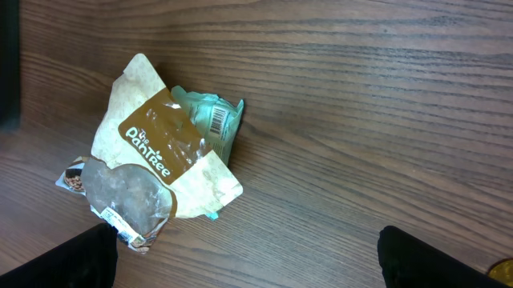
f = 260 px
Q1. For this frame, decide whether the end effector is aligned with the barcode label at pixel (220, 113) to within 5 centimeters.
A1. Yes

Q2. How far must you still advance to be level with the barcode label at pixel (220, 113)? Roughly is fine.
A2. Around 17 centimeters

